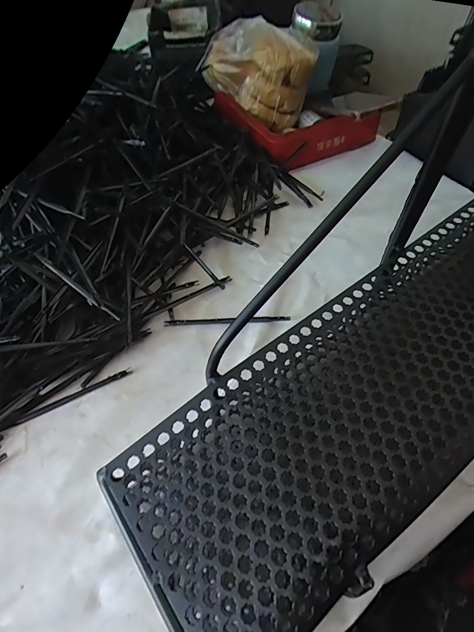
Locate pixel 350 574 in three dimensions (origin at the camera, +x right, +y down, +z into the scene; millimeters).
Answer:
(61, 139, 197)

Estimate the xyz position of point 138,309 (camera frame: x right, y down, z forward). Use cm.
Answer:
(-10.3, -0.7, 38.4)

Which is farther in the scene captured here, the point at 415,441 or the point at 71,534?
the point at 71,534

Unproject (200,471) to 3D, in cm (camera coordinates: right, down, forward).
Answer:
(-2.3, 9.7, 23.1)

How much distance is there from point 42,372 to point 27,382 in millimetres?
16

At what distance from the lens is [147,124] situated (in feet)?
1.489

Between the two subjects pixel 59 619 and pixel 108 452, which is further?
pixel 108 452

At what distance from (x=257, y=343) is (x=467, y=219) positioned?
0.746 feet

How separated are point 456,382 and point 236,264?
26.0cm

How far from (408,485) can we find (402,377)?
0.070 m

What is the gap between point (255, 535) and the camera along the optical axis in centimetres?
20.7

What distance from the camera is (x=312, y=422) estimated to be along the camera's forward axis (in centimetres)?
24.1

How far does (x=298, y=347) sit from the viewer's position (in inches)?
10.76

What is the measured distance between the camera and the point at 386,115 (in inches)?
20.49

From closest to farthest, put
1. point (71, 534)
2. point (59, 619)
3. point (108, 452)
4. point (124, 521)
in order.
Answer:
point (124, 521), point (59, 619), point (71, 534), point (108, 452)

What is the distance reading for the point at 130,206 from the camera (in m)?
0.408

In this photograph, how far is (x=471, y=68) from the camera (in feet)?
0.683

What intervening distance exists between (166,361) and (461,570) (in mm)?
285

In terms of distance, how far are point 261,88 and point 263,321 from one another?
0.368m

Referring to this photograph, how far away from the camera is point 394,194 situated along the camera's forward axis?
0.507 m

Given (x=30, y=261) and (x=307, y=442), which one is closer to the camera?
(x=307, y=442)

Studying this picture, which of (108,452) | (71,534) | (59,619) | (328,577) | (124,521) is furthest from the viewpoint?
(108,452)

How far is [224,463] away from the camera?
23.2cm
